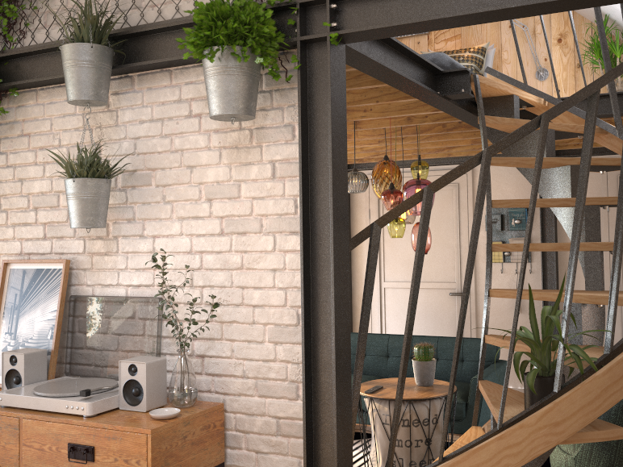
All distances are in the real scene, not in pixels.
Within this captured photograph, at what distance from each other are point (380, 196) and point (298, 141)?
7.57 feet

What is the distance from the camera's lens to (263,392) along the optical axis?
284 cm

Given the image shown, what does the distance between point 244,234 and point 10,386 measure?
1224 mm

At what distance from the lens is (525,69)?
6.93 m

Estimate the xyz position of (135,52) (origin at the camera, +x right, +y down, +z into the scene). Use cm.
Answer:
(-75, -78, 310)

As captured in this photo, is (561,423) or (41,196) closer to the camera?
(561,423)

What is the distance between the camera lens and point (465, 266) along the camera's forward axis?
285 inches

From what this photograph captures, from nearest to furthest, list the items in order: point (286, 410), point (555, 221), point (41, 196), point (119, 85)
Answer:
point (286, 410)
point (119, 85)
point (41, 196)
point (555, 221)

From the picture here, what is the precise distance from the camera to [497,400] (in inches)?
123

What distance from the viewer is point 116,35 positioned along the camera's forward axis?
308 cm

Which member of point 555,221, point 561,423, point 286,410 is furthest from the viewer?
point 555,221

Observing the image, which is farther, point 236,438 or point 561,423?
point 236,438

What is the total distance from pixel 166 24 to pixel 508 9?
55.5 inches

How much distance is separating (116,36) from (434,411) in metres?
2.90

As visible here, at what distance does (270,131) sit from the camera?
9.26 ft

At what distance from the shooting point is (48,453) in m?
2.75

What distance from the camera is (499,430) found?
2622 millimetres

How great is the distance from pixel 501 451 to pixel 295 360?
83 cm

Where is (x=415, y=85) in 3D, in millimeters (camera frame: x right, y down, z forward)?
(505, -723, 3440)

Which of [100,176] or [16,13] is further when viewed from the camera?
[16,13]

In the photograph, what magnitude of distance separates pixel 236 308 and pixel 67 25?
1421mm

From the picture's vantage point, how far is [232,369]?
2.91m

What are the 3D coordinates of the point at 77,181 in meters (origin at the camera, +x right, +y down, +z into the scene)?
(-0.95, -0.21, 2.96)
